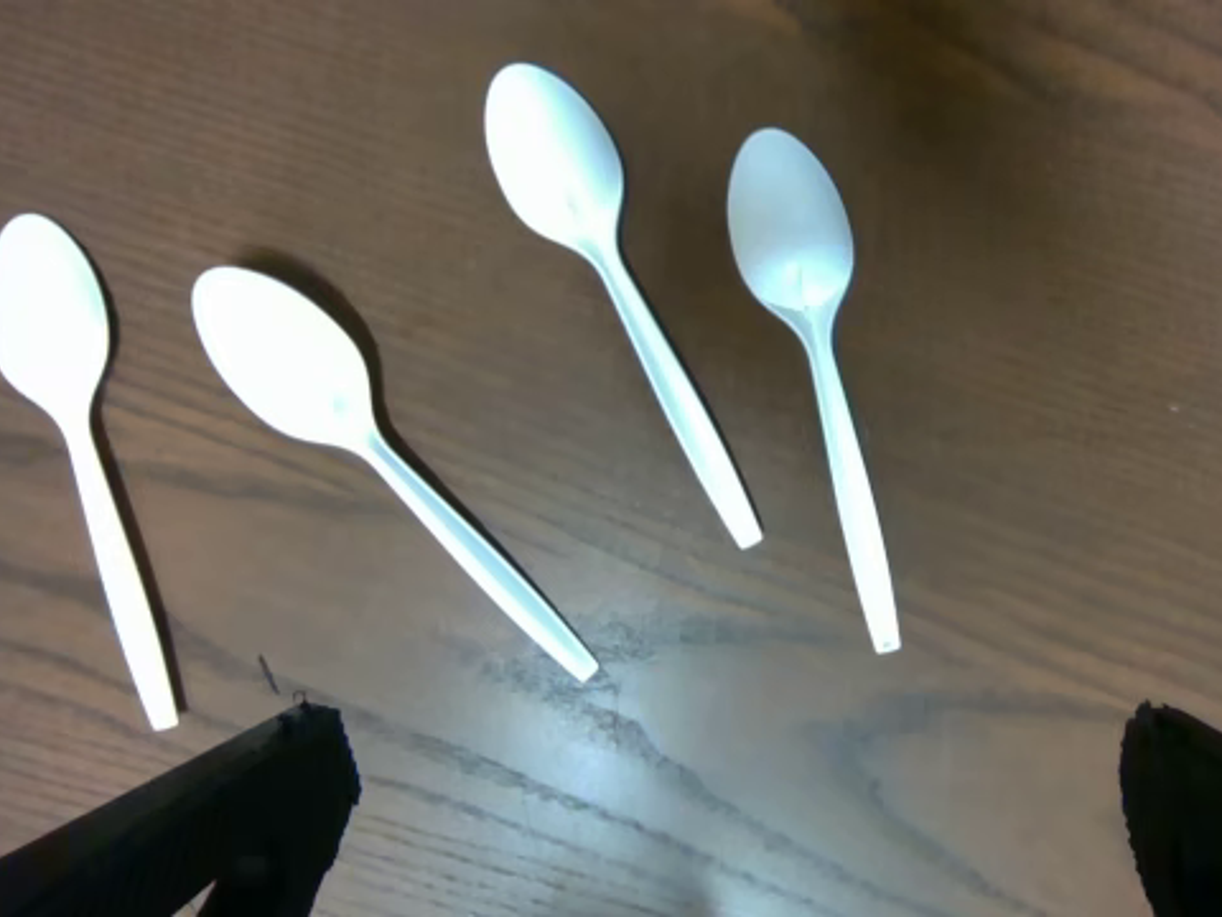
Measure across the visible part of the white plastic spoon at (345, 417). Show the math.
Actual size ≈ 17.5 cm
Endpoints: (203, 275), (595, 668)
Size in the image = √((595 - 203)² + (668 - 275)²) = 555 px
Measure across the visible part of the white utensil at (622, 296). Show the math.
Actual size ≈ 16.9 cm
Endpoints: (507, 66), (748, 546)
Size in the image = √((748 - 507)² + (546 - 66)²) = 537 px
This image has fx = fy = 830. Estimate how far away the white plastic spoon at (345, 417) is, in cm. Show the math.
Distance from the camera = focal length · actual size / size in the image = 830 · 17.5 / 555 = 26.2 cm
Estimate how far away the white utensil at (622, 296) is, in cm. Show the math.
Distance from the camera = focal length · actual size / size in the image = 830 · 16.9 / 537 = 26.1 cm
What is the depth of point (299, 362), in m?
0.256
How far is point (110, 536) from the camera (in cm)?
26.3
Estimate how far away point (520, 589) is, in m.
0.264
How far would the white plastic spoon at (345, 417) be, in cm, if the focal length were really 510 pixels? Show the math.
Distance from the camera = focal length · actual size / size in the image = 510 · 17.5 / 555 = 16.1 cm
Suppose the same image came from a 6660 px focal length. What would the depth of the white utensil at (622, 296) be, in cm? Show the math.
Distance from the camera = focal length · actual size / size in the image = 6660 · 16.9 / 537 = 209.6 cm
